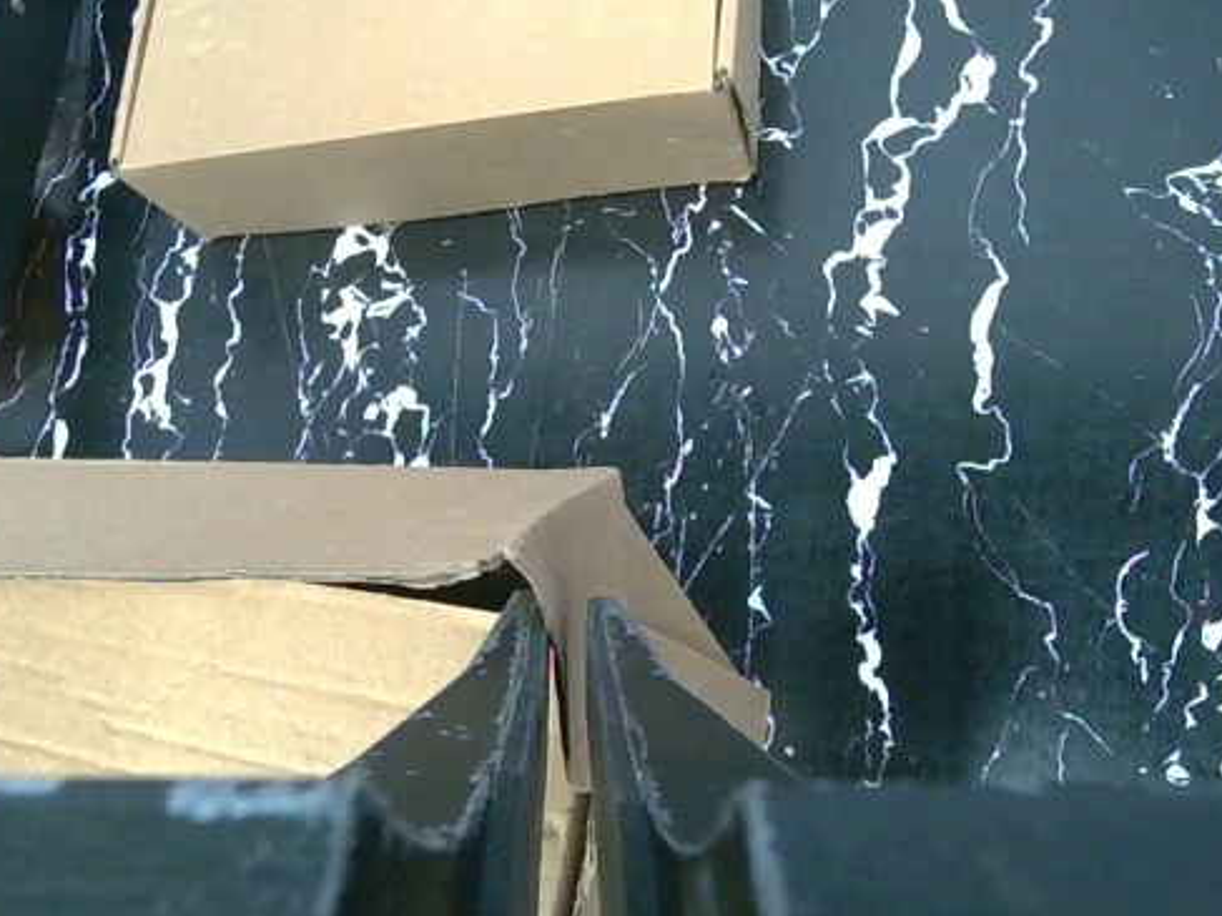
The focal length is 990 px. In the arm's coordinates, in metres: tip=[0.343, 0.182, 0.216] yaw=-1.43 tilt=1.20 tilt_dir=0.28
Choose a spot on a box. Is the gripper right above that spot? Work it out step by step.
Box: pixel (435, 46)
Where the gripper would land: (565, 618)
Error right in the image ≈ -0.099 m
Error up in the image ≈ 0.244 m
Image right, in the arm's axes = (cos(yaw), sin(yaw)) = (cos(-1.43), sin(-1.43)) = (0.140, -0.990)
Image up, in the arm's axes = (-sin(yaw), cos(yaw)) = (0.990, 0.140)
Move = error right * image right + error up * image up = -0.099 * (0.140, -0.990) + 0.244 * (0.990, 0.140) = (0.228, 0.132) m
New position = tip + move = (0.343, 0.182) + (0.228, 0.132) = (0.571, 0.314) m
Length of the move = sqrt(0.228^2 + 0.132^2) = 0.263 m
Lined up (within 0.02 m)? 0.263 >= 0.02, so no
